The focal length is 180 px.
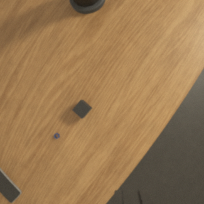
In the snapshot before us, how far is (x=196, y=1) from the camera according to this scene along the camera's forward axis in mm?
394

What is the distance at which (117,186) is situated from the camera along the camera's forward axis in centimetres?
42.8

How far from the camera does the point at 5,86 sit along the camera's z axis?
1.480 ft

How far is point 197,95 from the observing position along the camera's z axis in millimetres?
1037

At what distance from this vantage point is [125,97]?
420mm

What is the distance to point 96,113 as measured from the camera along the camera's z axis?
428 millimetres

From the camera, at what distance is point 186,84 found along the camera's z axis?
1.329 ft

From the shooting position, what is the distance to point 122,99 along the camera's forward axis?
1.382 ft

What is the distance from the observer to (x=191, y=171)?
105.2 centimetres
